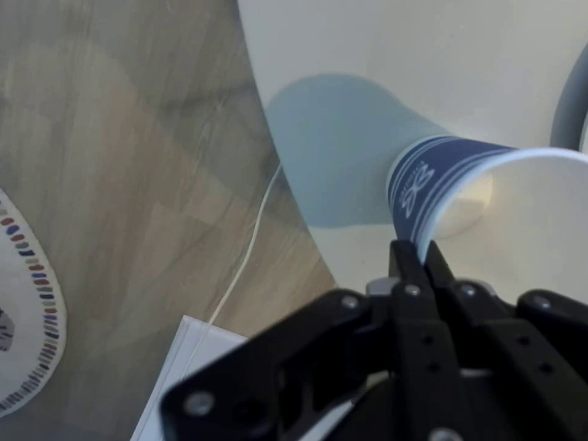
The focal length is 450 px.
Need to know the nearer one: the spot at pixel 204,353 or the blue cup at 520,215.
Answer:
the blue cup at 520,215
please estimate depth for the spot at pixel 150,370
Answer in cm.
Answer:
roughly 153.7 cm
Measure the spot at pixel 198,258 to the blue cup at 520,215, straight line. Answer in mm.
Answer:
roughly 1116 mm
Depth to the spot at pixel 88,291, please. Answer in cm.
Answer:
roughly 138.5 cm
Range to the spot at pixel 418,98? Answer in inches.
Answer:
roughly 9.5 in
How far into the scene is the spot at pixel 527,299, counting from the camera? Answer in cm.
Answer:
roughly 11.6 cm
